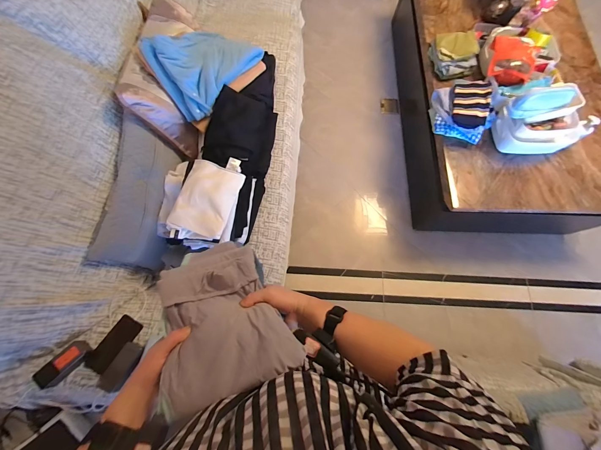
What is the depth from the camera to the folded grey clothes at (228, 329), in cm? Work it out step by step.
Edges: (155, 412), (301, 344)
Physical size across the view ≈ 27.3 cm
Size in the image = √((301 − 155)² + (412 − 344)²) = 161 px
Focal length ≈ 270 px
Depth = focal length × physical size ÷ size in the image = 270 × 27.3 ÷ 161 = 45.8 cm
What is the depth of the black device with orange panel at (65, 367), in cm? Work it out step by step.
Edges: (37, 385), (88, 343)
Physical size across the view ≈ 19.0 cm
Size in the image = √((88 − 37)² + (385 − 343)²) = 66 px
Depth = focal length × physical size ÷ size in the image = 270 × 19.0 ÷ 66 = 77.7 cm
